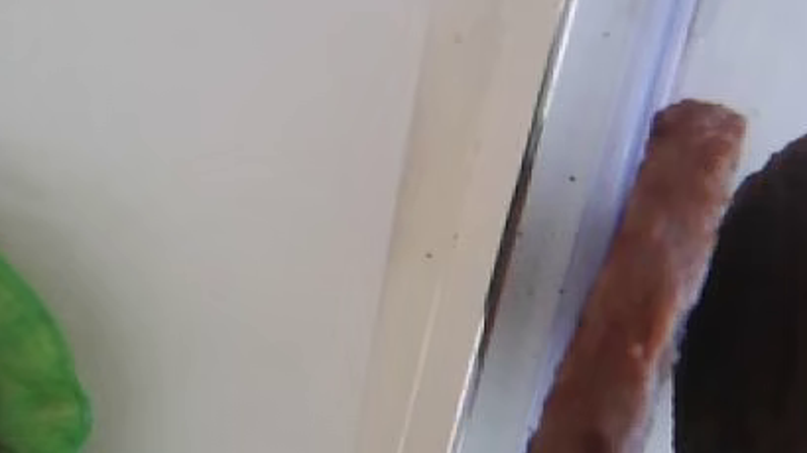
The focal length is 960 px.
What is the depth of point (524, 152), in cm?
22.1
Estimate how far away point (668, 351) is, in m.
0.135
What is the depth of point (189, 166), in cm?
21.8
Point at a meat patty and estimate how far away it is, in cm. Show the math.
Location: (585, 446)
Endpoints: (580, 322), (671, 358)
Apparent size = √((671 − 580)² + (358 − 322)²) = 98 px
Physical size ≈ 1.4 cm
Depth = focal length × physical size ÷ apparent size = 960 × 1.4 ÷ 98 = 13.7 cm
